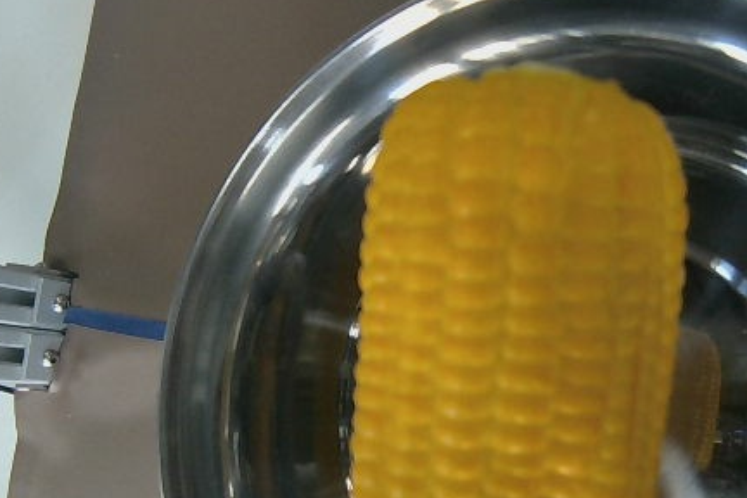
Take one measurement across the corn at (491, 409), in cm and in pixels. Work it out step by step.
Physical size ≈ 4.7 cm
Edges: (356, 401), (665, 420)
Size in the image = sqrt((665 - 356)^2 + (420 - 401)^2) = 310 px
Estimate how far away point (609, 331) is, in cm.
11.1
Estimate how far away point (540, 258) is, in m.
0.109
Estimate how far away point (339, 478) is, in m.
0.289
